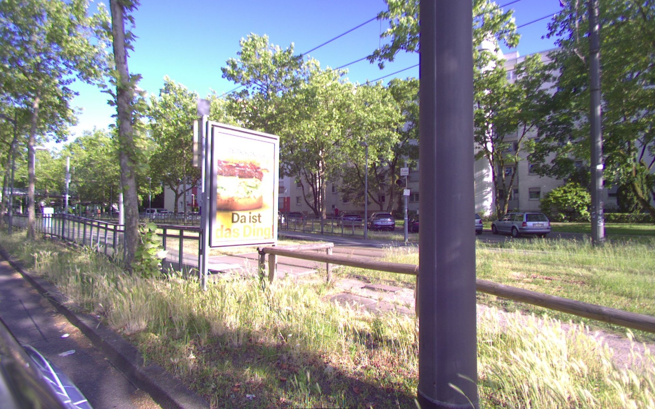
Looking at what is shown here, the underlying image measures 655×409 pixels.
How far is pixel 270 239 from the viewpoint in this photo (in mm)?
6104

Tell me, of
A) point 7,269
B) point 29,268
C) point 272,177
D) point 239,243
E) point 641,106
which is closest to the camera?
point 239,243

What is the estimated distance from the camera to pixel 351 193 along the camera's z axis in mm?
45717

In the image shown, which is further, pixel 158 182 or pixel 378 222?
pixel 158 182

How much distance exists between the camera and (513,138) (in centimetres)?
3976

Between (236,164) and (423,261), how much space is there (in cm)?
547

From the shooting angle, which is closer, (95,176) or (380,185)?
(380,185)

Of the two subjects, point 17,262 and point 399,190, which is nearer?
point 17,262

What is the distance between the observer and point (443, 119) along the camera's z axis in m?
1.95

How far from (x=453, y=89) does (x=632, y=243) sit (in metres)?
12.6

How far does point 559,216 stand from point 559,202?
1.22 metres

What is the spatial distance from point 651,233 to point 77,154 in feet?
231

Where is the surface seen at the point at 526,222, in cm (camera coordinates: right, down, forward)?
(1139, 102, 1903)

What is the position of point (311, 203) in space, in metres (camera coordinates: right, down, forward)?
(-1.55, -0.02, 51.33)

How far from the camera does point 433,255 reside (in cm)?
1041

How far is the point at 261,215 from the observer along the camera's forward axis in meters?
6.01

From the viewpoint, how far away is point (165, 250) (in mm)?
6012

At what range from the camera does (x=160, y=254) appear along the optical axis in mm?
5395

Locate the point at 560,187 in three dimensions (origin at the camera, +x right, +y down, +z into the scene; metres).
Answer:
(25.57, -1.64, 36.52)

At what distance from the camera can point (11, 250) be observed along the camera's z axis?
1137cm

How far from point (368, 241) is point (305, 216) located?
4799 millimetres

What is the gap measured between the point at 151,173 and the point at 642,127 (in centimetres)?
4880

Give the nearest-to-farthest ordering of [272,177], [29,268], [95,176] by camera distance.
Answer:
[272,177]
[29,268]
[95,176]
